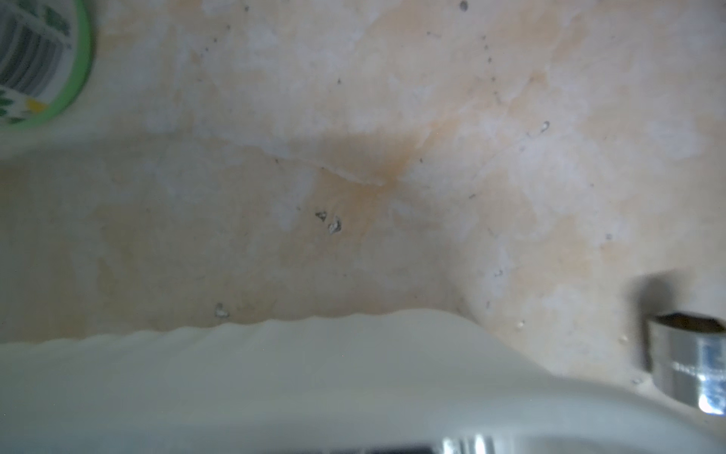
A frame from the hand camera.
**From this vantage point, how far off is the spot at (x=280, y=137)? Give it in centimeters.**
roughly 9.7 cm

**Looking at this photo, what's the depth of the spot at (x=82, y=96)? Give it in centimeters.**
roughly 9.6 cm

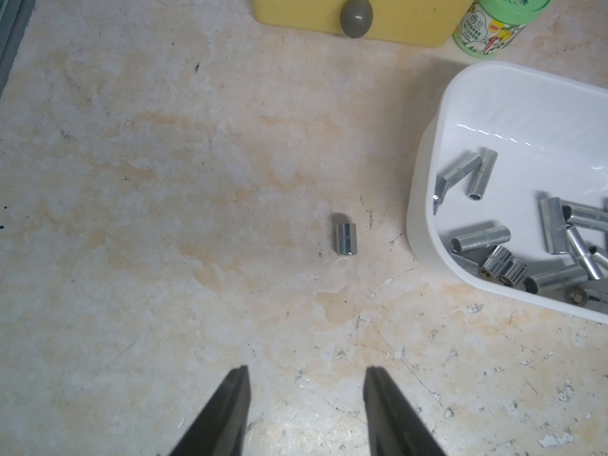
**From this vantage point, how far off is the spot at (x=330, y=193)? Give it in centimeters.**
roughly 25.2 cm

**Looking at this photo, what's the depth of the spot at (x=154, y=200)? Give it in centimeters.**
roughly 24.7 cm

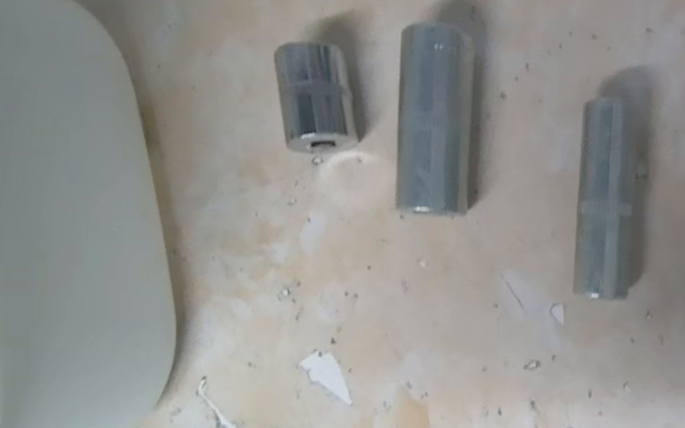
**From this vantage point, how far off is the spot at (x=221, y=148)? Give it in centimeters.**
roughly 21.9 cm

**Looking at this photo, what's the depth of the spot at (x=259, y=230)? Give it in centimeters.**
roughly 21.0 cm

